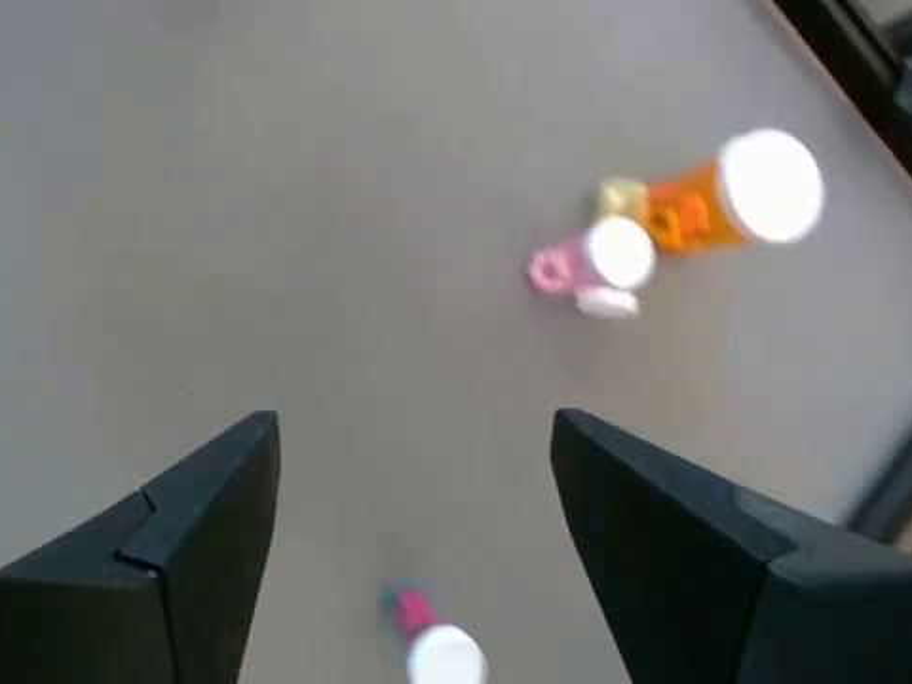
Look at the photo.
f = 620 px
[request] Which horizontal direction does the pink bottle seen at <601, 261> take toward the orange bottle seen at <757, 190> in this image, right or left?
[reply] Right
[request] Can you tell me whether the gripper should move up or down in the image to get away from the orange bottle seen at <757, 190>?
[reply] Down
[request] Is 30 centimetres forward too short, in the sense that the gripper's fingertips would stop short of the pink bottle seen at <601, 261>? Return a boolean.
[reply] False
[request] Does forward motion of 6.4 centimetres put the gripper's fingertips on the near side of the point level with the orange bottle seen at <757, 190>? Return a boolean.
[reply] True
